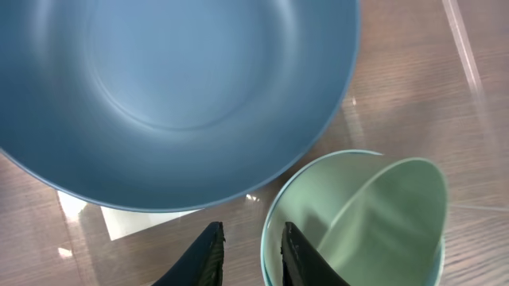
**Is the TCP nearer the green bowl at x=355, y=179 or the large blue bowl at x=172, y=96?**
The green bowl

